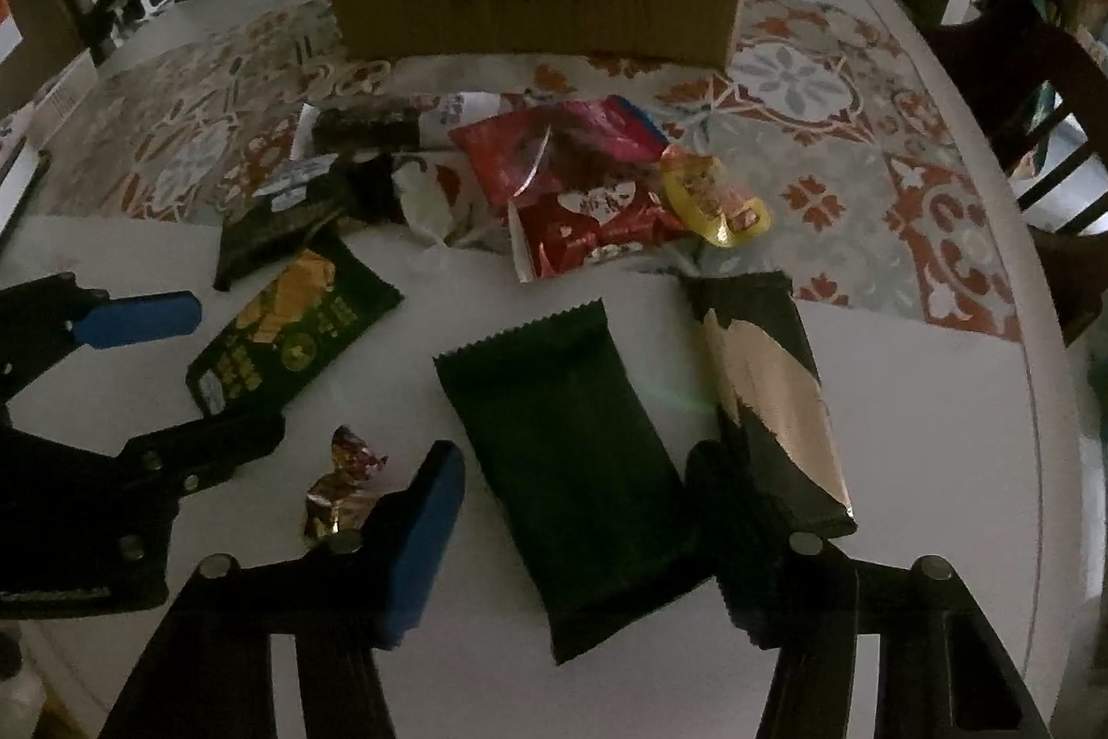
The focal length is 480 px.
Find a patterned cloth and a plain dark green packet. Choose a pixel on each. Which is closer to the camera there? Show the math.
Patterned cloth: at (819, 115), depth ≈ 20.2 cm
Plain dark green packet: at (583, 477), depth ≈ 11.9 cm
Compare the depths: 11.9 < 20.2
Closer: plain dark green packet
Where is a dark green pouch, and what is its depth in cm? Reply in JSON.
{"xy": [321, 303], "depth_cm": 15.1}
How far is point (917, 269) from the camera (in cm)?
15.7
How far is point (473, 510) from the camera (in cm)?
12.6
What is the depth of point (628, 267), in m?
0.16
